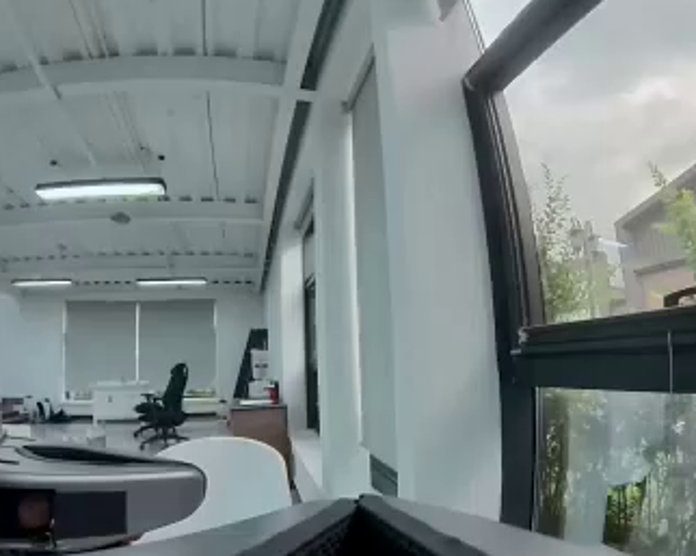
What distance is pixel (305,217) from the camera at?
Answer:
3.188 metres
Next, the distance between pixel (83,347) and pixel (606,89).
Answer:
6.077 metres
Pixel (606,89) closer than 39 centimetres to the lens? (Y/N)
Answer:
N
